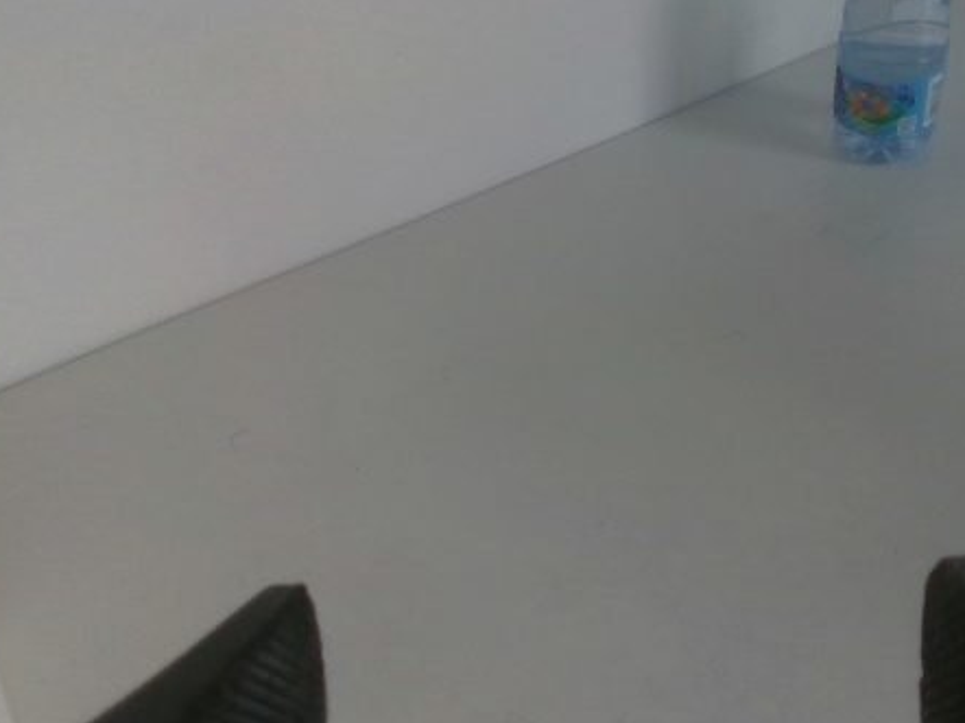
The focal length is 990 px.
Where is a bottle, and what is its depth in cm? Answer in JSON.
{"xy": [889, 79], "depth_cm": 60.0}
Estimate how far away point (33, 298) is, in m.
0.56
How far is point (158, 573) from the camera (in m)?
0.48
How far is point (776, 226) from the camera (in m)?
0.61
